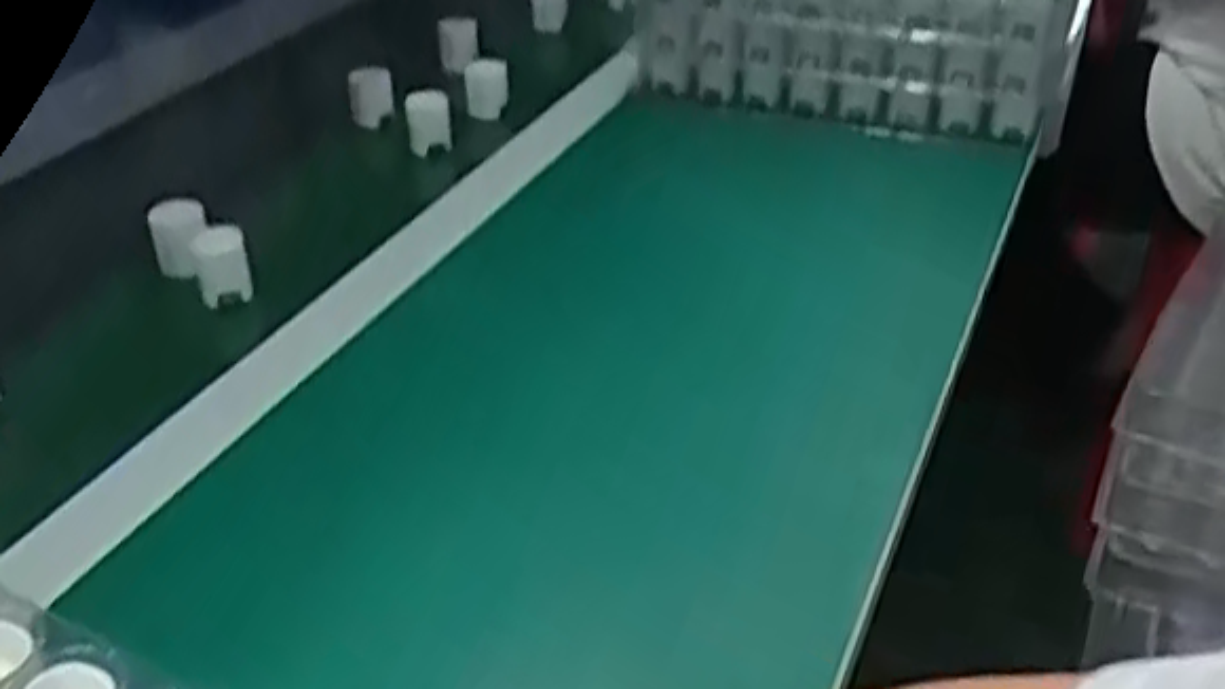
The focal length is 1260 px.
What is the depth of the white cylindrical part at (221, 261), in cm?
72.2
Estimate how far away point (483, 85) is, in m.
0.944
